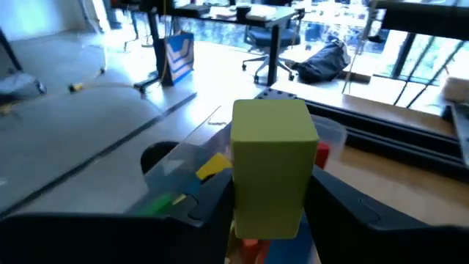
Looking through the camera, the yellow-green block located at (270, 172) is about 85 mm away.
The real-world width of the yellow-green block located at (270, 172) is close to 28 mm.
